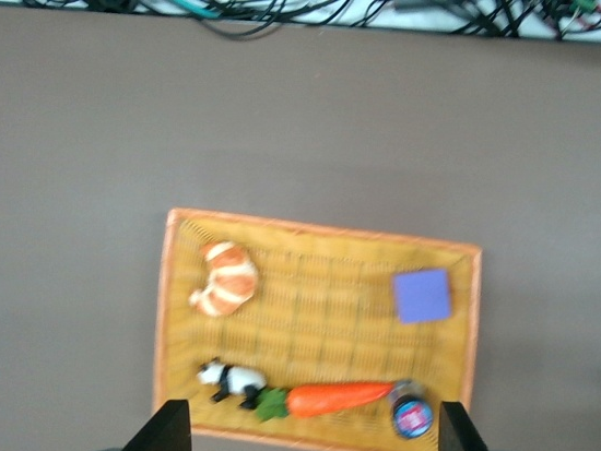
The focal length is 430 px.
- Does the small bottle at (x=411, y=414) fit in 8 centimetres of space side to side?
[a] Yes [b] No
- a
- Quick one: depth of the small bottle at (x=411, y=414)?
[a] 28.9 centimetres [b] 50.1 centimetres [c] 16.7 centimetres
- b
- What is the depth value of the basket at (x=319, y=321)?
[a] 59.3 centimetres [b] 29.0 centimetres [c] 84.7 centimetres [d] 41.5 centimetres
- a
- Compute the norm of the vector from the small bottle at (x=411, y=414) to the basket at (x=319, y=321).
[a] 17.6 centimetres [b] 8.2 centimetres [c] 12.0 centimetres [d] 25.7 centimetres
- a
